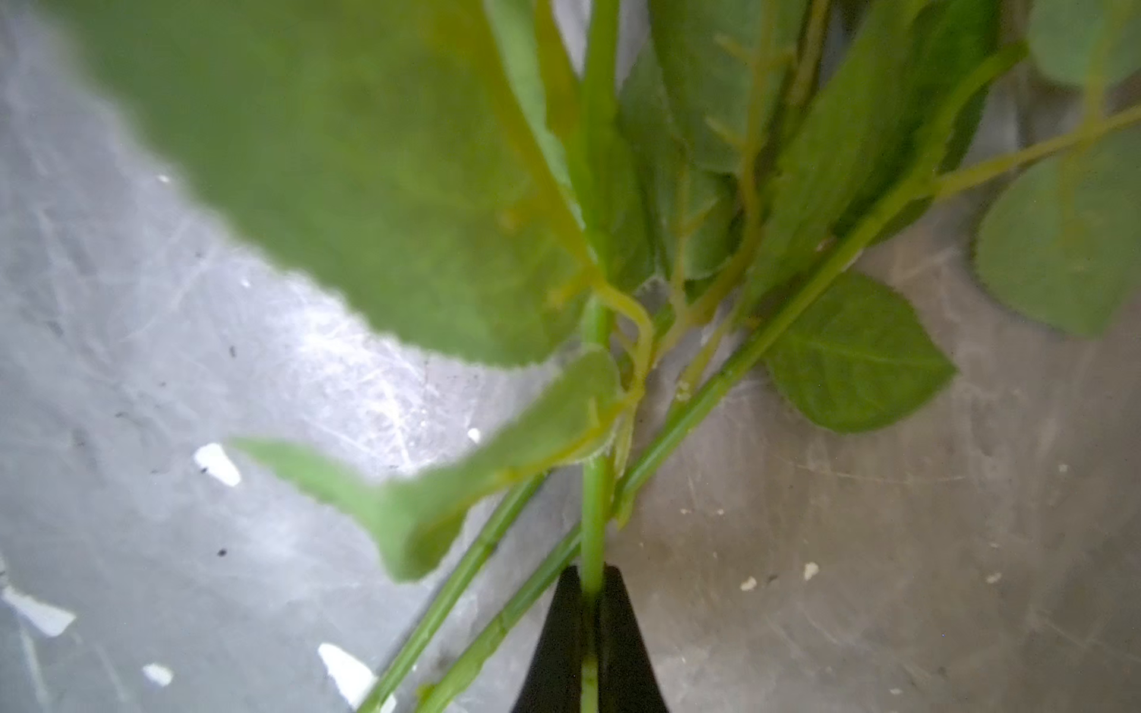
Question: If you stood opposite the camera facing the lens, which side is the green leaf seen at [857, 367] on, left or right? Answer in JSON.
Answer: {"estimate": "left"}

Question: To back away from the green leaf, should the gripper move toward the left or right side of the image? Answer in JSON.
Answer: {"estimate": "left"}

